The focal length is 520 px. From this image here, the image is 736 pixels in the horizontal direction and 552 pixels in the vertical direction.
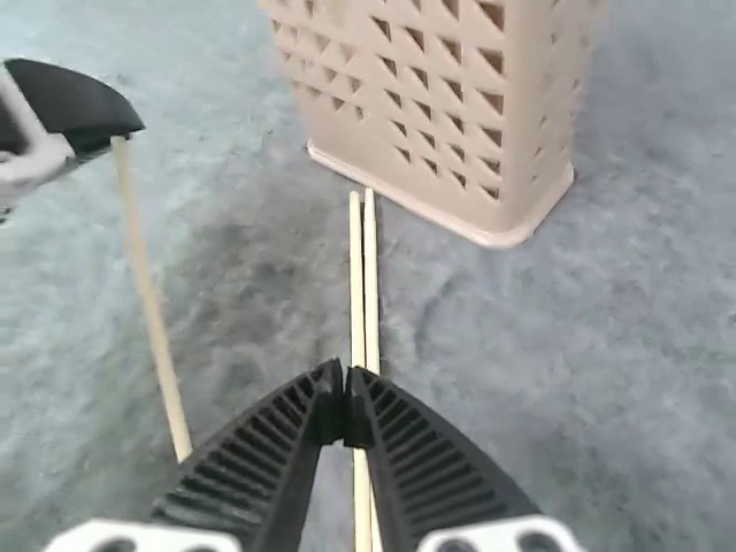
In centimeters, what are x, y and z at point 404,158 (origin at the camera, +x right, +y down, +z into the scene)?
(1.1, -5.6, 24.4)

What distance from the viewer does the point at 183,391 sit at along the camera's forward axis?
0.22 metres

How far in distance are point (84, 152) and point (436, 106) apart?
0.432ft

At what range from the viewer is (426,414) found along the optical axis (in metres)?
0.10

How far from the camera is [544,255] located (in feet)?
0.78

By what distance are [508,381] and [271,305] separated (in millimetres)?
112

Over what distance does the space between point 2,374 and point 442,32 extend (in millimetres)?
242

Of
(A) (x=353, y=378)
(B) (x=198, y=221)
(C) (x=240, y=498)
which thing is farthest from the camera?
(B) (x=198, y=221)

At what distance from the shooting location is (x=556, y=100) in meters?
0.20

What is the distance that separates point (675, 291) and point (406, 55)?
0.483ft

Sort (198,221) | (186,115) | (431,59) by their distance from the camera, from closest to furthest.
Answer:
(431,59)
(198,221)
(186,115)

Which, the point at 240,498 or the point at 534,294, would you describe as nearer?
the point at 240,498

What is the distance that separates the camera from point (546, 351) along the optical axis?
0.21m

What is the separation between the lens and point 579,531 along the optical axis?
177 mm

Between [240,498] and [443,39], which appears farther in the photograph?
[443,39]

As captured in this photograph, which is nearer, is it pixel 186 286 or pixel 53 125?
pixel 53 125

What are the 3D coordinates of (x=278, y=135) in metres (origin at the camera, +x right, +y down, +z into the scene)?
(-0.060, -0.084, 0.308)

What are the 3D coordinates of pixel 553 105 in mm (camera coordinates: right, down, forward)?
(66, -66, 199)

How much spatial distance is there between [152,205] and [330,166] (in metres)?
0.10

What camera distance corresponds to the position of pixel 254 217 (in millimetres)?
275

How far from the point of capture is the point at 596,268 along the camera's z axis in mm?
231

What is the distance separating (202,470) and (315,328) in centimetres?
14.4

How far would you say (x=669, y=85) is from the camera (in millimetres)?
288
